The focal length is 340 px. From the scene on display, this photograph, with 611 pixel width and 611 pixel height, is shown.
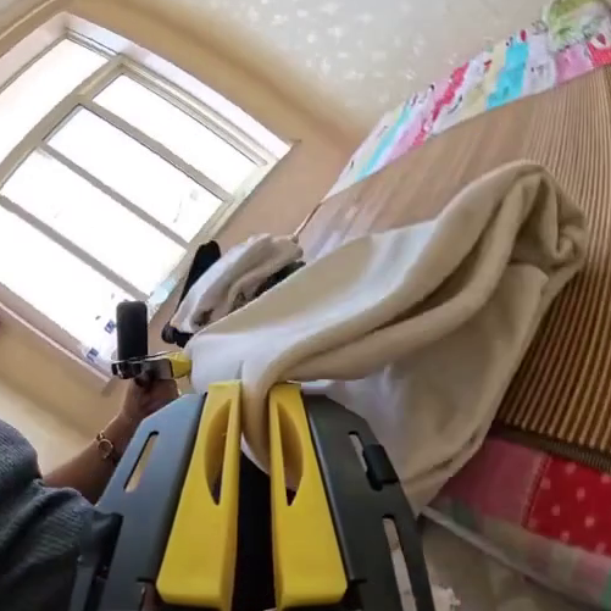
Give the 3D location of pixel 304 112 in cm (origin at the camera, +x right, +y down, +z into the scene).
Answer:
(3.3, -141.2, 236.5)

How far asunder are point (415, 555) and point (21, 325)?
2329mm

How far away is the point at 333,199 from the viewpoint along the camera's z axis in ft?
5.379

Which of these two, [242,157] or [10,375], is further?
[242,157]

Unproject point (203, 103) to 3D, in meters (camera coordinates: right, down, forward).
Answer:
(-0.683, -1.542, 2.304)

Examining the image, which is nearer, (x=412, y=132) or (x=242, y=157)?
(x=412, y=132)

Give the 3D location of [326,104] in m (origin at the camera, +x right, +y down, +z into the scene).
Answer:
(0.180, -1.391, 2.218)

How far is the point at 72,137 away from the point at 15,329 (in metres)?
1.448

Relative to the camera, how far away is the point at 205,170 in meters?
2.351

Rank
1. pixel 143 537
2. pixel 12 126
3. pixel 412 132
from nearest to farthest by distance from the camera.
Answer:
pixel 143 537
pixel 412 132
pixel 12 126

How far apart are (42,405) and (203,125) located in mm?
2247

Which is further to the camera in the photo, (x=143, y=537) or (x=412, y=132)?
(x=412, y=132)

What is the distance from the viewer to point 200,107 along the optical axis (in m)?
2.321

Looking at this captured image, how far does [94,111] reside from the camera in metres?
2.066

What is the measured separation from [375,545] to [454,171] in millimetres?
895

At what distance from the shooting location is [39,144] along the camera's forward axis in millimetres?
1900

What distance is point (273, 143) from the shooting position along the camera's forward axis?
236.7 centimetres

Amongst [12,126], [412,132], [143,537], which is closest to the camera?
[143,537]

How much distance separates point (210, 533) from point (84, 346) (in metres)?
2.221

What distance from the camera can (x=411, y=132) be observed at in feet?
4.476

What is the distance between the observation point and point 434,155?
966 mm

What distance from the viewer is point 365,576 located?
0.172 ft

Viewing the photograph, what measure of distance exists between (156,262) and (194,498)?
2289 millimetres
